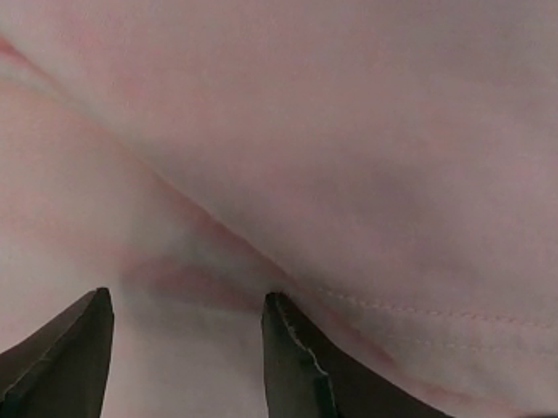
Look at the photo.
Input: The point at <410, 243> — depth? I need it in inches.
Output: 5.4
Input: Less than 3.8 inches between the lens and the point at <341, 166>? (Y/N)
Output: N
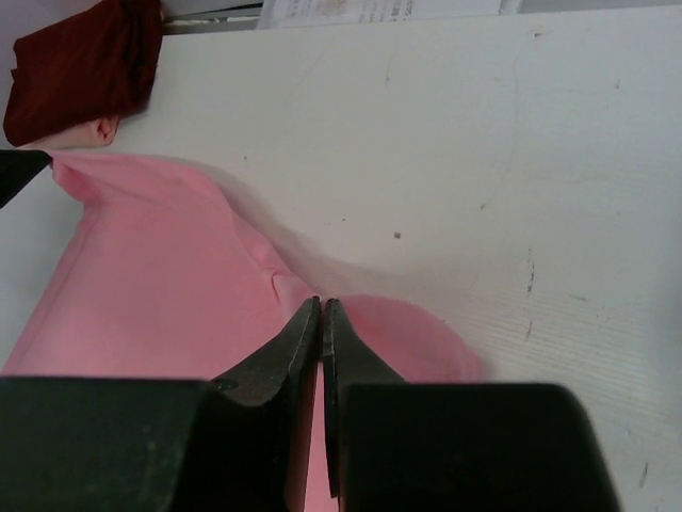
Input: The point at <415, 26> — depth? I need it in inches.
Output: 16.0
Input: Less than 5 inches between the lens and the point at <640, 372>? (Y/N)
Output: N
